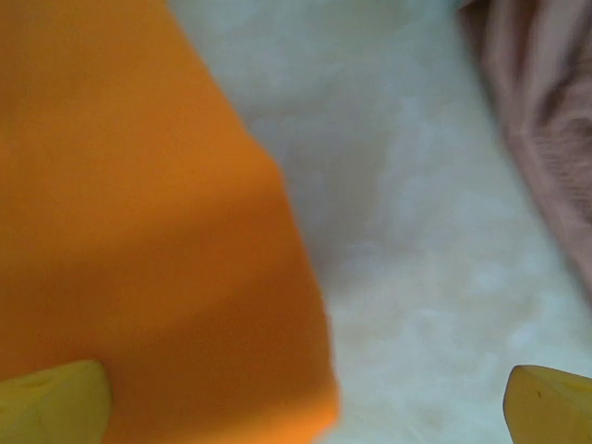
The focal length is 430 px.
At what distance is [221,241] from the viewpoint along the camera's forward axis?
106 millimetres

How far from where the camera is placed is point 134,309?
0.329 ft

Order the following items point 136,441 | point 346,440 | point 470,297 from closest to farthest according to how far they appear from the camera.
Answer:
point 136,441 < point 346,440 < point 470,297

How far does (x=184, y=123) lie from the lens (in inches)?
4.16

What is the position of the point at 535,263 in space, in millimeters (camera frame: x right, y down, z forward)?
(110, 19, 192)

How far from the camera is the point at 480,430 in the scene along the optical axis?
0.561ft

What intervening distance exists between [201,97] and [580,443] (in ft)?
0.349

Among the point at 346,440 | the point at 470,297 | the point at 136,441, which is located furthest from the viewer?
the point at 470,297

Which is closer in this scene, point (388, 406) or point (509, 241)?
point (388, 406)

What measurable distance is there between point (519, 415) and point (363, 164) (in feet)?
0.375

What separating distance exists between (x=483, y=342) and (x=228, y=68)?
0.157 meters

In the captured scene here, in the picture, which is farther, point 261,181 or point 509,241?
point 509,241

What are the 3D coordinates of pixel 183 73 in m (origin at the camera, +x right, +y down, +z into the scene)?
(-0.028, -0.037, 0.106)

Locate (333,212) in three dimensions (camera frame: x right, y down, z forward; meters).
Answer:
(0.015, -0.004, 0.172)

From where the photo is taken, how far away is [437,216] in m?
0.183

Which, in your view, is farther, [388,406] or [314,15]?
[314,15]

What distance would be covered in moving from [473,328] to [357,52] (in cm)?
13.0

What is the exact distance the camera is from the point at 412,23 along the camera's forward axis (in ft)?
0.649

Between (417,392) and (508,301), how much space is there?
0.059 m

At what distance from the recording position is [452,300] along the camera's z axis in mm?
178

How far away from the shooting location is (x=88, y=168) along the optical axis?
3.95 inches

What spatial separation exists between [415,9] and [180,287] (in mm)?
174

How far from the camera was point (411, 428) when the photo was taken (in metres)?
0.164
